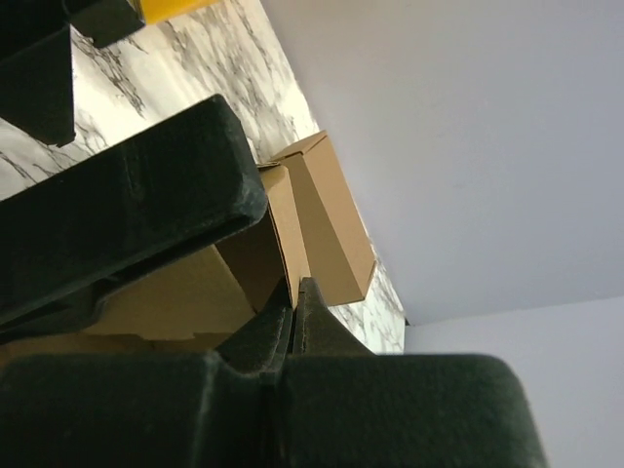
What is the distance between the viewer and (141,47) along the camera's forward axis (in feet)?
0.936

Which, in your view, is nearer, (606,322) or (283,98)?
(283,98)

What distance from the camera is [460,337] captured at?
0.730 m

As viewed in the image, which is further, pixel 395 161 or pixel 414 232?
pixel 414 232

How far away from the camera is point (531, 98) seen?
19.64 inches

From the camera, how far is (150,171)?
0.213ft

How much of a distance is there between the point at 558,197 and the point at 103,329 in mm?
615

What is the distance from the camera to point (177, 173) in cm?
6.3

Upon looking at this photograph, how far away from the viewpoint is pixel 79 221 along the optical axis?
68mm

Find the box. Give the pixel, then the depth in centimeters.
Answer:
[327, 219], 40.0 centimeters

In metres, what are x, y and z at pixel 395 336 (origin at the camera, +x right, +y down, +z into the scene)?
(0.144, 0.179, 0.681)

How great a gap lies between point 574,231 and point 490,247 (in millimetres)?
124

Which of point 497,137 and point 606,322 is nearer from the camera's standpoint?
point 497,137

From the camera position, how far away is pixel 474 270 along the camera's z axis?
688 mm

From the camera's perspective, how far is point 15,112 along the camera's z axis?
152mm

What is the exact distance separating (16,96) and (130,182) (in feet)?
0.407

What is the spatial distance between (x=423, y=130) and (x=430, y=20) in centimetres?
14.3

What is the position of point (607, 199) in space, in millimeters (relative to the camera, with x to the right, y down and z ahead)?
(429, -54, 553)
